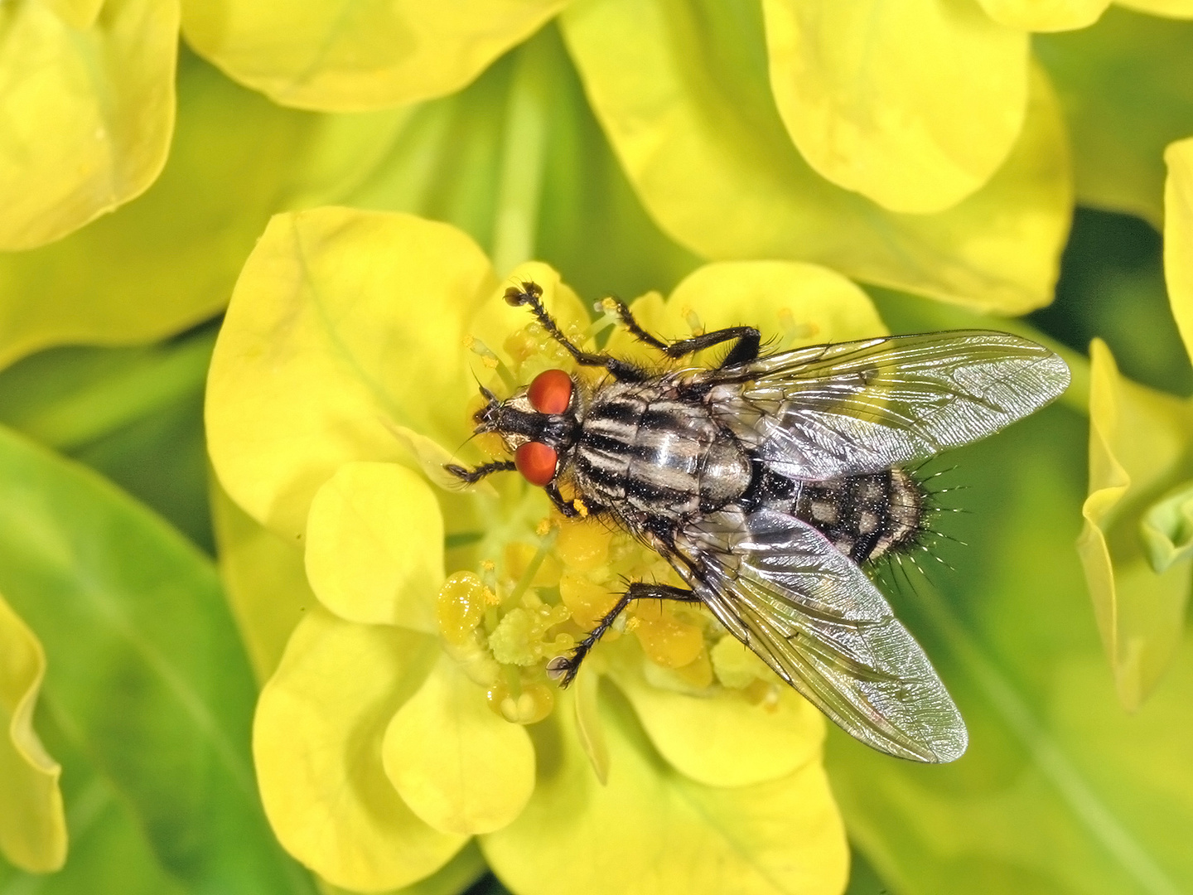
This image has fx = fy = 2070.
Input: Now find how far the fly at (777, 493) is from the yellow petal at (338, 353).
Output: 1.3 centimetres
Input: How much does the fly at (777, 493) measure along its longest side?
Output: 1.2 centimetres
